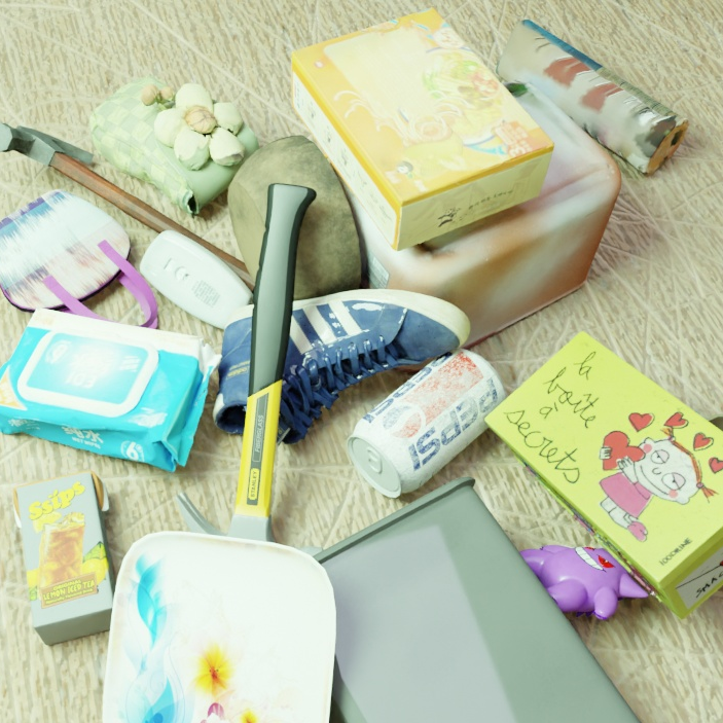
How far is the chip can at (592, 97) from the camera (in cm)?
108.2
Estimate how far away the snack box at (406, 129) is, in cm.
80.8
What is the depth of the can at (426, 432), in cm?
83.5
